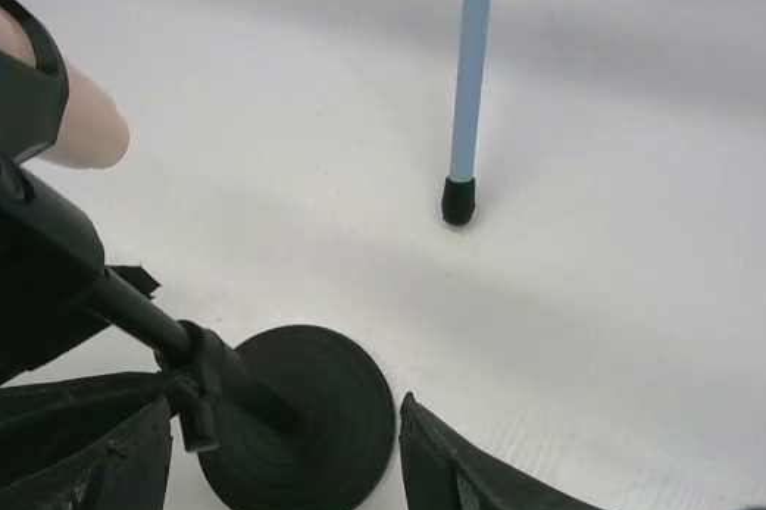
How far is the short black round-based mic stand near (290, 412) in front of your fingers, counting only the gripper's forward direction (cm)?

About 8.7 centimetres.

